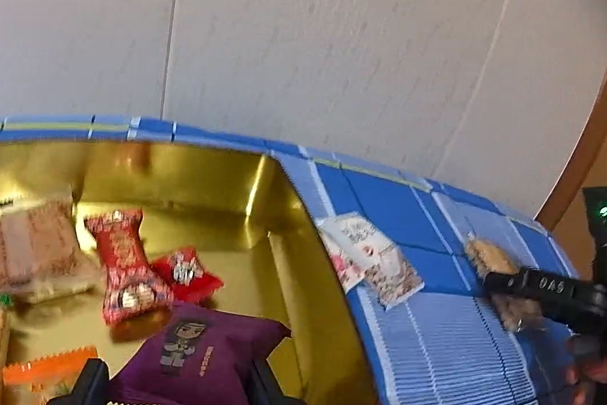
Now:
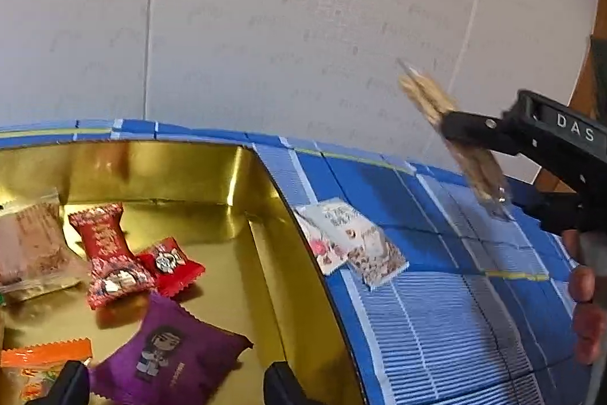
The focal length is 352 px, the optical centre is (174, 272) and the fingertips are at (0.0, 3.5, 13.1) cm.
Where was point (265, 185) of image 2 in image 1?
[287, 194]
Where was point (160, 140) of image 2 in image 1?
[178, 143]
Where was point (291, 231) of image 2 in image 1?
[312, 244]
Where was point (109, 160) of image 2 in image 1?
[126, 159]
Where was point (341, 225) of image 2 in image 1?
[358, 242]
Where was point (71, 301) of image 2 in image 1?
[82, 305]
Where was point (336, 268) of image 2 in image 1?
[353, 285]
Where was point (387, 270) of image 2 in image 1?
[402, 290]
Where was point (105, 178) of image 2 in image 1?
[121, 178]
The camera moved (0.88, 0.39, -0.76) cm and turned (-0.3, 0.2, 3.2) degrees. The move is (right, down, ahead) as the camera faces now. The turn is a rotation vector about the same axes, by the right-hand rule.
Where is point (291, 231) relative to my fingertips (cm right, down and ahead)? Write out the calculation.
Match in image 1: (312, 244)
Lens distortion: too large to triangulate
Estimated depth ≈ 17.4 cm
Right of the camera ≈ 6.0 cm
Down from the camera ≈ -2.1 cm
From the fingertips = (right, down, depth) - fingertips = (6.0, -2.1, 17.4) - (0.0, 3.5, 13.1) = (6.0, -5.6, 4.3) cm
Between the fingers? no
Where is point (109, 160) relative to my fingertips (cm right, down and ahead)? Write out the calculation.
Match in image 1: (126, 159)
Lens distortion: too large to triangulate
Estimated depth ≈ 22.9 cm
Right of the camera ≈ -4.5 cm
Down from the camera ≈ -7.7 cm
From the fingertips = (right, down, depth) - fingertips = (-4.5, -7.7, 22.9) - (0.0, 3.5, 13.1) = (-4.5, -11.2, 9.8) cm
Between the fingers? no
